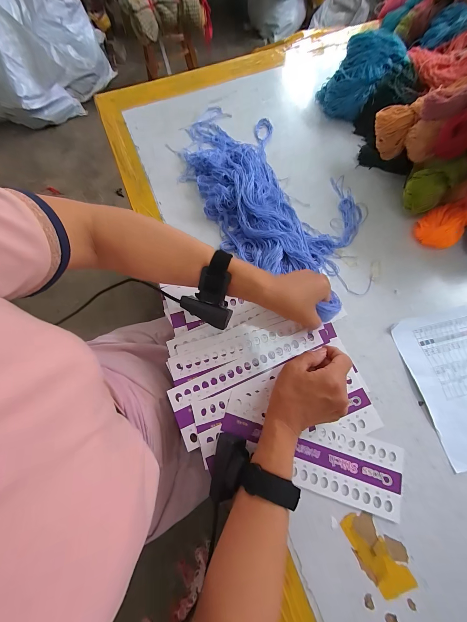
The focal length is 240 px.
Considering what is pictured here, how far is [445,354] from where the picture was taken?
362 millimetres

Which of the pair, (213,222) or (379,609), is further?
(213,222)

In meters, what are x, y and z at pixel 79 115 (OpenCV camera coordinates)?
(-1.002, -1.275, 1.567)

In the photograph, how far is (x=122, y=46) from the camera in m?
1.595

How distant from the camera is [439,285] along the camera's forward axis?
0.403 metres

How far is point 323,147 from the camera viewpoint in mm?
514

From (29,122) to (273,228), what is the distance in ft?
6.398

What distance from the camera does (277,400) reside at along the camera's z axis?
0.288 meters

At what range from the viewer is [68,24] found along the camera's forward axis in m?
1.337

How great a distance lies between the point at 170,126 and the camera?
1.807 feet

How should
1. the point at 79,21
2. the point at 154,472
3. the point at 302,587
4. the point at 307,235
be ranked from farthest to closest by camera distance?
1. the point at 79,21
2. the point at 307,235
3. the point at 302,587
4. the point at 154,472

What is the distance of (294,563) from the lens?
28.8cm

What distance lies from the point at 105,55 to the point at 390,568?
2.560m

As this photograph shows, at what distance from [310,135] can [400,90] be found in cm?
17.5

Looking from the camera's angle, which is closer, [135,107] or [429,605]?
[429,605]

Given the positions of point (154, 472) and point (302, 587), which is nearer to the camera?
point (154, 472)

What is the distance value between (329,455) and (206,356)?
21.2 centimetres

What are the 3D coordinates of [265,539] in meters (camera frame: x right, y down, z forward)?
(0.031, 0.222, 0.233)

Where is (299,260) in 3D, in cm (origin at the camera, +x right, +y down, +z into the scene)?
(10.7, -8.2, 39.0)

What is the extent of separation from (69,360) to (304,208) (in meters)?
0.449

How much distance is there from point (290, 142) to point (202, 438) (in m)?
0.593

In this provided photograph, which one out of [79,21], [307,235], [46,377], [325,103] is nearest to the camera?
[46,377]

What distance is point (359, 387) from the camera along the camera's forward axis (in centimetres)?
34.9
